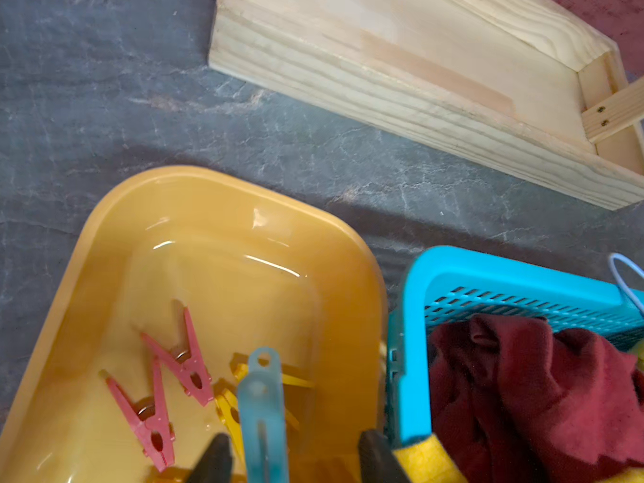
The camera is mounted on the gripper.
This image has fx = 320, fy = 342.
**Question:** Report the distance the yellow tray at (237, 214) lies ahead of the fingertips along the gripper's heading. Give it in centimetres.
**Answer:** 12.4 cm

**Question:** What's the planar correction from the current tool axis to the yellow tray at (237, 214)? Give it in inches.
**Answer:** left: 1.4 in, up: 1.0 in

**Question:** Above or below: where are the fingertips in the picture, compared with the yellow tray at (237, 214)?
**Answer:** below

